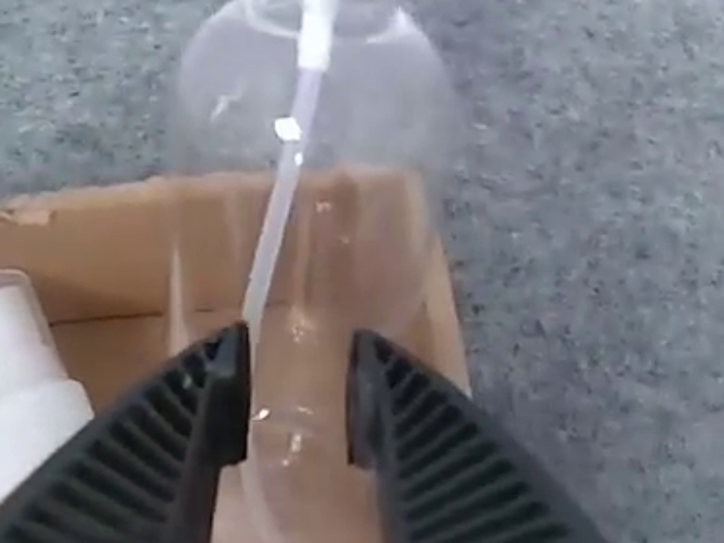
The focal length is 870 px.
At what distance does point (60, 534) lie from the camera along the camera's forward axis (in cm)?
9.0

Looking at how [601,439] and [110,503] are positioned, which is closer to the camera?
[110,503]

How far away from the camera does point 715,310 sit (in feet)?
0.77

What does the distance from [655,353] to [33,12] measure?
232mm

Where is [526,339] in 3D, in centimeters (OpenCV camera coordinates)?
(4.4, 1.8, 23.2)

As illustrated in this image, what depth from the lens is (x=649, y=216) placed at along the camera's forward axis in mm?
246

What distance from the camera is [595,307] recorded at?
0.773 feet

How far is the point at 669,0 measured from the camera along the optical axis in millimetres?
275

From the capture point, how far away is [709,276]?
238 mm

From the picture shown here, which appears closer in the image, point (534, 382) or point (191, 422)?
point (191, 422)

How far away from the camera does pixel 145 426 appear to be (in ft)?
0.36

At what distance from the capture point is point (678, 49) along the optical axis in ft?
0.88

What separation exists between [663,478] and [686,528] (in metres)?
0.01

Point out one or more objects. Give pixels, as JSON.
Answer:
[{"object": "clear bottle", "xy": [318, 110]}]

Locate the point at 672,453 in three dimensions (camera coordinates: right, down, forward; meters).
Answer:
(0.077, 0.045, 0.219)

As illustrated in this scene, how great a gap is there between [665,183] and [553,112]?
38 millimetres

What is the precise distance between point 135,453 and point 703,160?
20.1 centimetres
